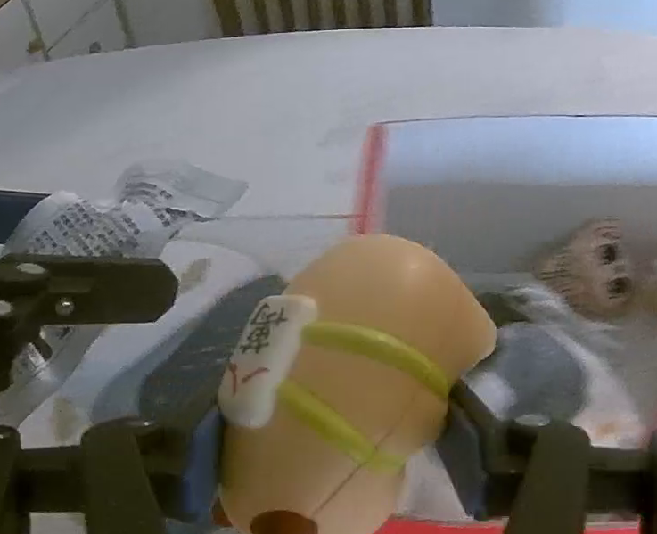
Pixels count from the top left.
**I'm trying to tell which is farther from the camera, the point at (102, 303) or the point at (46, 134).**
the point at (46, 134)

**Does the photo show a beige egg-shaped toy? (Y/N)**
Y

